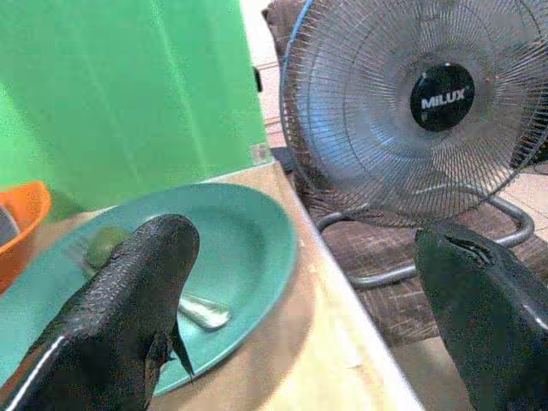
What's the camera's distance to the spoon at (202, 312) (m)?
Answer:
0.234
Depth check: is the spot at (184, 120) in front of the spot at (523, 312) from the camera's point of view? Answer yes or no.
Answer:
No.
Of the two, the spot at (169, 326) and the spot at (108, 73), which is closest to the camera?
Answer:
spot at (169, 326)
